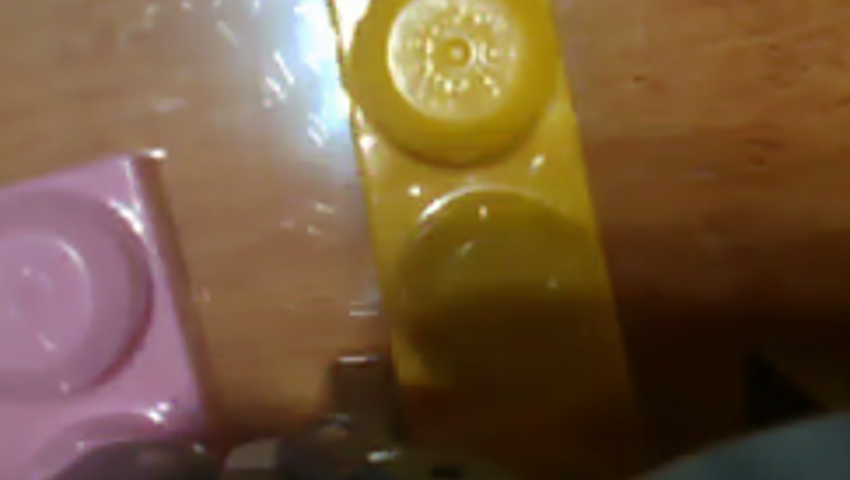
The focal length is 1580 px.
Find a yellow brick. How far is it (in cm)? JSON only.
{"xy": [456, 75], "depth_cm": 20.2}
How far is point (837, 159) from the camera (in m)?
0.234
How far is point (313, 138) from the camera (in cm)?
23.9
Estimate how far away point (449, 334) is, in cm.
20.6
